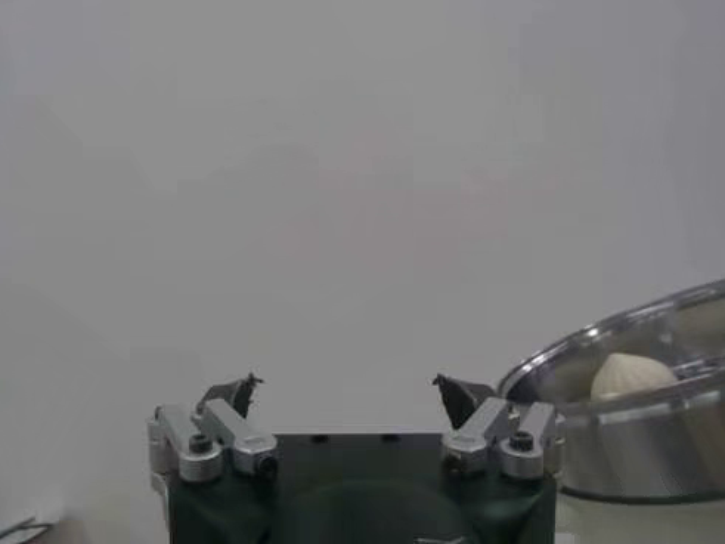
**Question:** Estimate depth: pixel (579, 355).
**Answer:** 553 mm

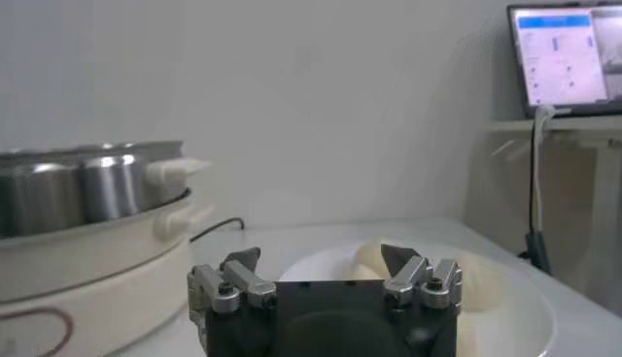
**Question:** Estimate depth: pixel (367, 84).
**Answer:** 682 mm

